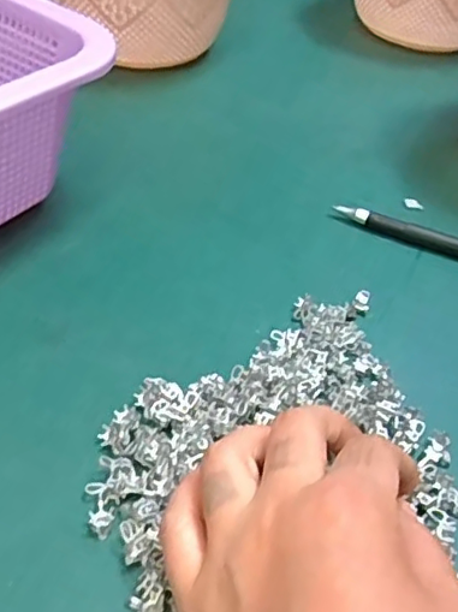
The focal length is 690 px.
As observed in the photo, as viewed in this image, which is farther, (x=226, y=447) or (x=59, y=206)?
(x=59, y=206)

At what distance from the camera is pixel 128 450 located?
0.774ft

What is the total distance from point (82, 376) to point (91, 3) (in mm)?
250

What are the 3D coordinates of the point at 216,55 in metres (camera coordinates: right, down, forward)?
(-0.008, -0.166, 0.454)

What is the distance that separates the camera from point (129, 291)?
298 mm

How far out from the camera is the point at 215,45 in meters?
0.461

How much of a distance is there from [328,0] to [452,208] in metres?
0.288

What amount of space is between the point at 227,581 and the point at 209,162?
25.3 centimetres

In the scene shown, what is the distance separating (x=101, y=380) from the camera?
26.0 cm

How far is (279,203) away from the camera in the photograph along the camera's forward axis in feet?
1.162

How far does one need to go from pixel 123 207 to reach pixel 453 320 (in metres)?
0.165

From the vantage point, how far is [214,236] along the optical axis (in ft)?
1.093

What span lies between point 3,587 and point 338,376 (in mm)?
133

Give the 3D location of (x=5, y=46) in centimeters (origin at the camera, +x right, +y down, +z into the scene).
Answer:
(-10.4, -12.1, 32.4)

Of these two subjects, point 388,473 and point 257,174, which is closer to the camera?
point 388,473

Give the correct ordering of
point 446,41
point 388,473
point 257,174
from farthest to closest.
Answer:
point 446,41 > point 257,174 > point 388,473

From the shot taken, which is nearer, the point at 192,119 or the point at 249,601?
the point at 249,601

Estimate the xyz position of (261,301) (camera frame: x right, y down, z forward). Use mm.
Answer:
(14, -2, 299)

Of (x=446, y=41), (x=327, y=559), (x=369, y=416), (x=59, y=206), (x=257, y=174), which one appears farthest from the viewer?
(x=446, y=41)

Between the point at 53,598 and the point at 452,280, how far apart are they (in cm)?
22.0

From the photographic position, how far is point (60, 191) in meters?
0.337

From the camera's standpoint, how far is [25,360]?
262mm

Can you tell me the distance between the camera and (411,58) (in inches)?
19.83
